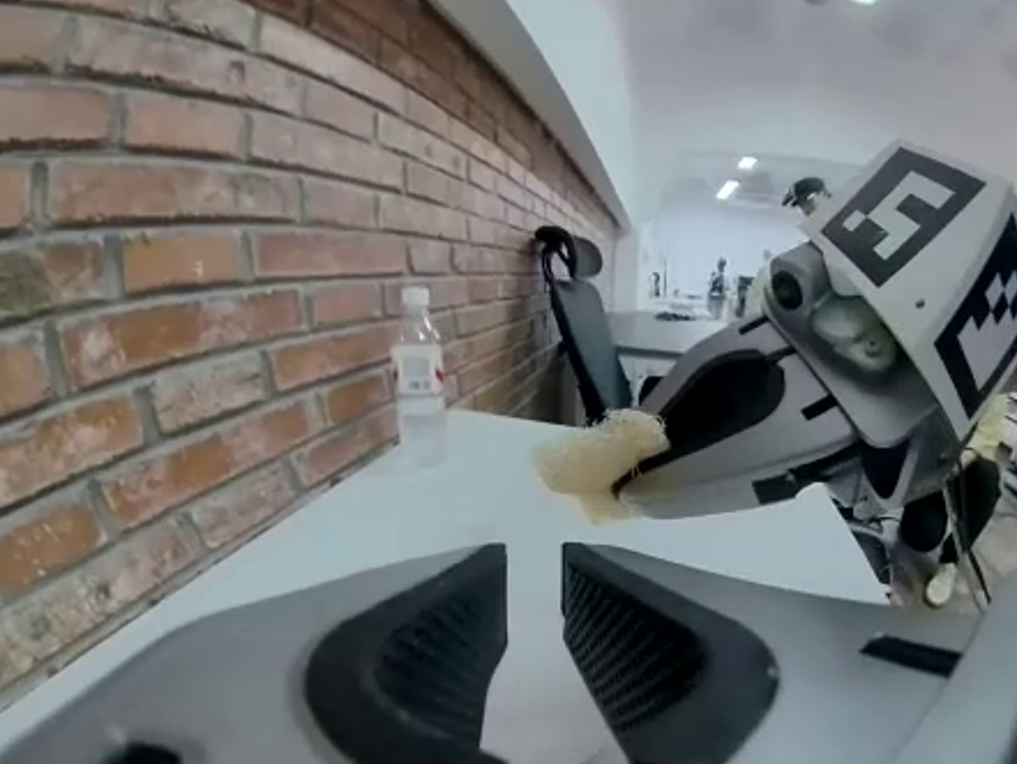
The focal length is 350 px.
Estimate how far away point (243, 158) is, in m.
0.239
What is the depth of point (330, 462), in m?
0.388
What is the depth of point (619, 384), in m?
1.079
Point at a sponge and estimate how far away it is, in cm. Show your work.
Pixel: (579, 467)
Edge pixels: (560, 492), (667, 443)
Apparent size = sqrt((667 - 560)^2 + (492 - 443)^2) = 118 px
Physical size ≈ 5.2 cm
Distance from the camera = focal length * physical size / apparent size = 350 * 5.2 / 118 = 15.4 cm
